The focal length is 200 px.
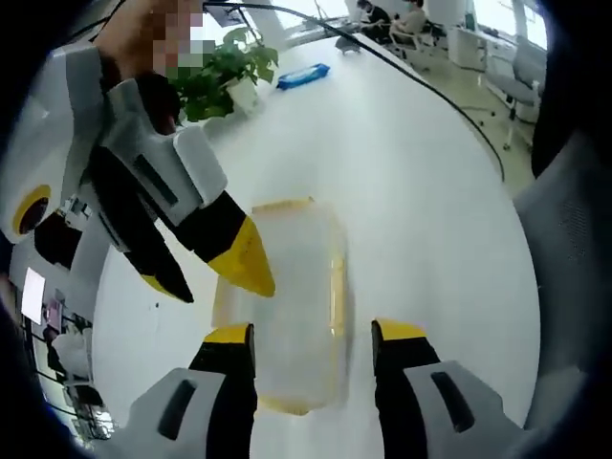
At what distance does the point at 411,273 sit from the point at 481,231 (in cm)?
10.7

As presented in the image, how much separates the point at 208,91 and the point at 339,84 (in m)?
0.355

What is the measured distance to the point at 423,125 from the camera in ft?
0.938

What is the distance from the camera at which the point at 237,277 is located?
9.4cm

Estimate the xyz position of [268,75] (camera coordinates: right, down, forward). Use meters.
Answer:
(-0.144, -0.504, 0.512)

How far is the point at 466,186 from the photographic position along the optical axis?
0.692 feet

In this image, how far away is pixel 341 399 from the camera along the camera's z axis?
5.83 inches

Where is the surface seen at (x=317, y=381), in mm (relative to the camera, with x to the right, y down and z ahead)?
(6, 154, 165)

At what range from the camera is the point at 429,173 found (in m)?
0.238

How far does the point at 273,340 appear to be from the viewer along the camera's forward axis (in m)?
0.199

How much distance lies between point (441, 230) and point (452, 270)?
1.89 inches

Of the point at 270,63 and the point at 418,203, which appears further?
the point at 270,63

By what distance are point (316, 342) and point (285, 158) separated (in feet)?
0.964

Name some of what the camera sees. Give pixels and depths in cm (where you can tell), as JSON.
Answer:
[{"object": "white round table", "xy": [422, 191], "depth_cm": 23.0}, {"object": "grey chair", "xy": [564, 249]}, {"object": "black cable", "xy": [433, 90]}, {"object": "clear plastic container", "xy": [288, 306]}, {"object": "potted plant", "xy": [225, 77], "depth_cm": 39.0}]

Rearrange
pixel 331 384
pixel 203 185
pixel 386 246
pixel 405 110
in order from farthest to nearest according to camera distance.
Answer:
pixel 405 110
pixel 386 246
pixel 331 384
pixel 203 185

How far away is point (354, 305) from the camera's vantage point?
0.638ft

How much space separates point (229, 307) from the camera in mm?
236

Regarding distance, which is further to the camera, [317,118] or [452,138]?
[317,118]
